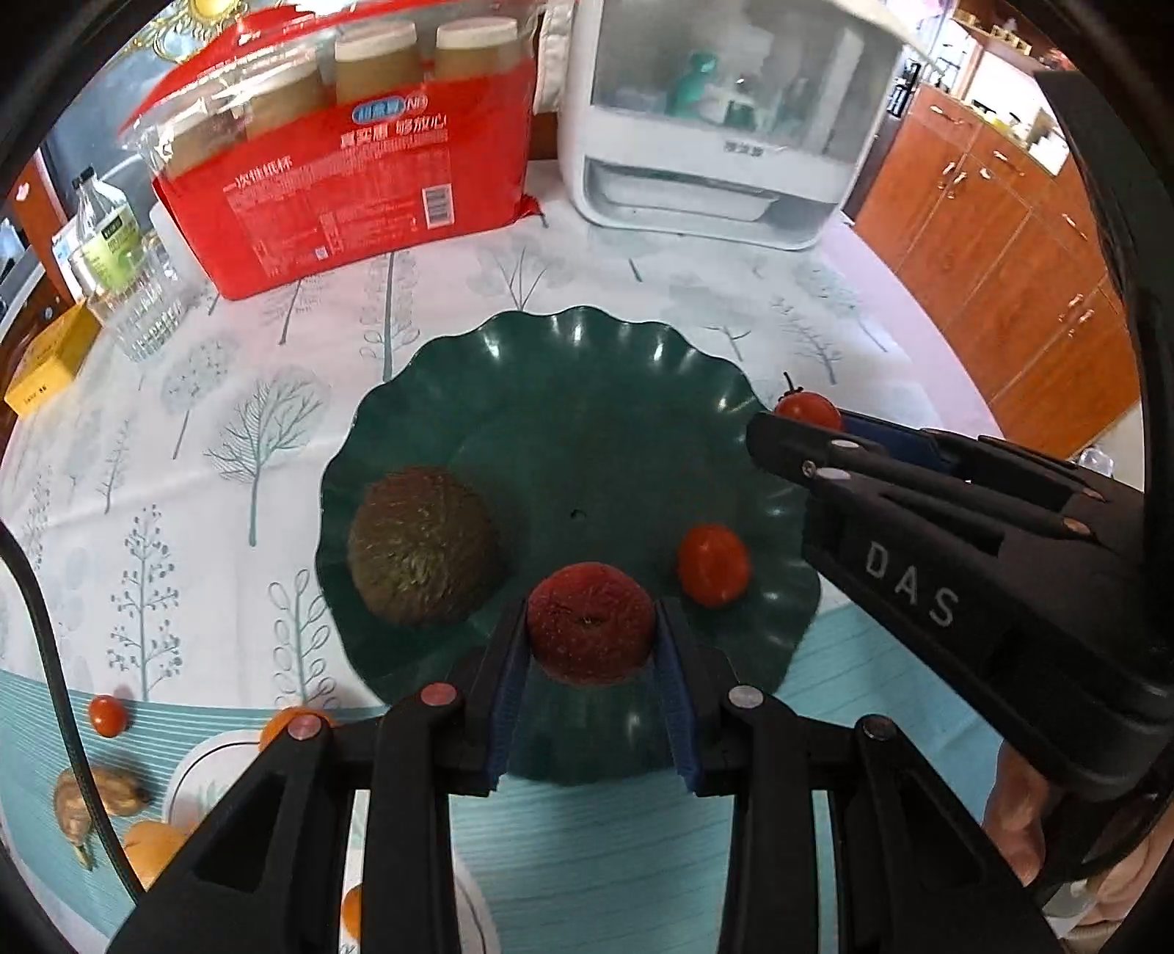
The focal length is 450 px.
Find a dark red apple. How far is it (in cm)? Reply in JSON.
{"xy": [591, 630], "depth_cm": 10.3}
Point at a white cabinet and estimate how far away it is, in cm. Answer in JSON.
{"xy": [720, 124], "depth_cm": 24.1}
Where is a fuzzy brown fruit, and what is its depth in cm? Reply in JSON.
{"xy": [422, 547], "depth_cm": 15.2}
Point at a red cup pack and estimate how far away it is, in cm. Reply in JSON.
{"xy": [352, 161], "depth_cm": 21.4}
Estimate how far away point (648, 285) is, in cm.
30.7
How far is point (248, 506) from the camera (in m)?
0.207
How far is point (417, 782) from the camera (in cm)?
5.6
